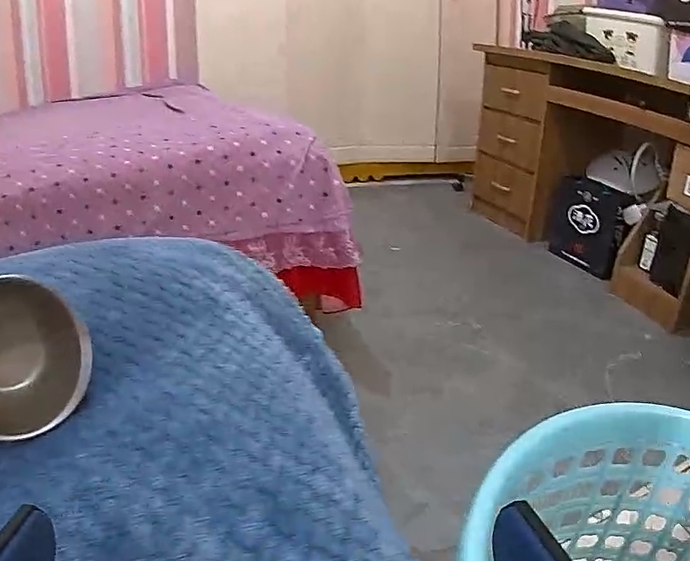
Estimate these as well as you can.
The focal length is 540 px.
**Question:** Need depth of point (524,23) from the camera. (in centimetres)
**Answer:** 223 centimetres

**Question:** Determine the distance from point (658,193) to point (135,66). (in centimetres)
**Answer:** 244 centimetres

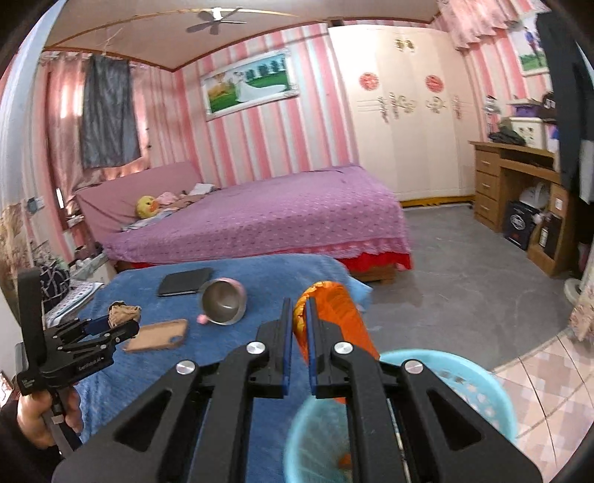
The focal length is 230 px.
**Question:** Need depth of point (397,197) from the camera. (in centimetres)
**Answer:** 226 centimetres

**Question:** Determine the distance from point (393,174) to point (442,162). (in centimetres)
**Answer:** 61 centimetres

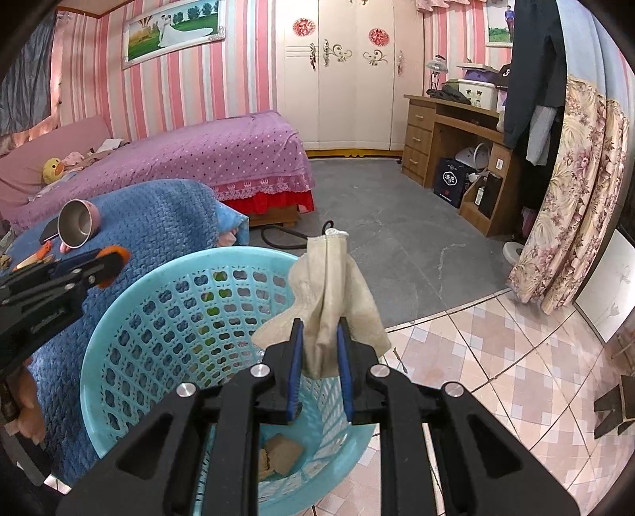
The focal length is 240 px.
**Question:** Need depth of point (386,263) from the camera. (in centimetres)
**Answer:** 102 centimetres

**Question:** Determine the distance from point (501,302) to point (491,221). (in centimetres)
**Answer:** 57 centimetres

